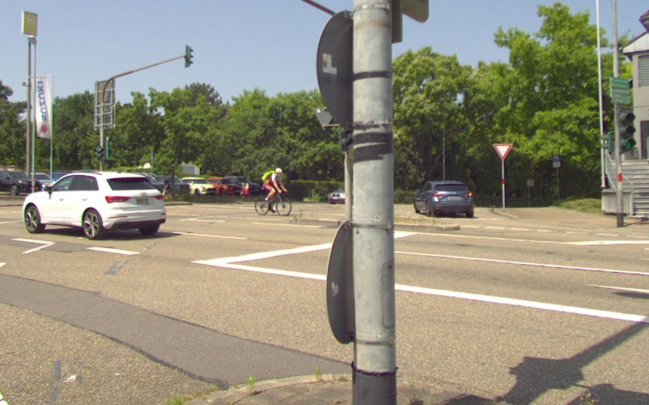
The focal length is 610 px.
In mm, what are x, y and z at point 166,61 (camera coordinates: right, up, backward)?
(-7023, 6079, -26318)

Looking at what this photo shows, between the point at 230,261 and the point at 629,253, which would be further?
the point at 629,253

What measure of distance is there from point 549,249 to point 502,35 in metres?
26.9

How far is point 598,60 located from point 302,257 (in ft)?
94.9

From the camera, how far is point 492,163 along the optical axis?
7307cm

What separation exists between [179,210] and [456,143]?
187ft

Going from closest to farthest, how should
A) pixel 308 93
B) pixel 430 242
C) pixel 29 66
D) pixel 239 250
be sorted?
pixel 239 250 → pixel 430 242 → pixel 29 66 → pixel 308 93

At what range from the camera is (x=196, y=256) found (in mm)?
11018

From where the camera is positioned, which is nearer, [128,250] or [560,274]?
[560,274]

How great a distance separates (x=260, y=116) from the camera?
46682 millimetres

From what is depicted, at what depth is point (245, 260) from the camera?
417 inches

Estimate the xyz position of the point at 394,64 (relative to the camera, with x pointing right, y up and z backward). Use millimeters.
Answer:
(326, 631, -2881)

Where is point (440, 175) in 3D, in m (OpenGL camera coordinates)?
(12.59, 2.98, -68.34)

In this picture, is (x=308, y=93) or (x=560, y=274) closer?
(x=560, y=274)

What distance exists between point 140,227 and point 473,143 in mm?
60626

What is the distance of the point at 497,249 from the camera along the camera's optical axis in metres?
12.2

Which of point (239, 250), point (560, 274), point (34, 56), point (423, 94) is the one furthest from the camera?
point (423, 94)

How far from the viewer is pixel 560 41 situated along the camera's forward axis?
3381 cm

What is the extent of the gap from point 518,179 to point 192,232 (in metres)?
66.0

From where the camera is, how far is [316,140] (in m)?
50.8

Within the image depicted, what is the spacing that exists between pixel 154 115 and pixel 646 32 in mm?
29308

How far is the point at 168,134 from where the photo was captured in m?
38.5

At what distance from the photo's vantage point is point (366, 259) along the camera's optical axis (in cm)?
1088
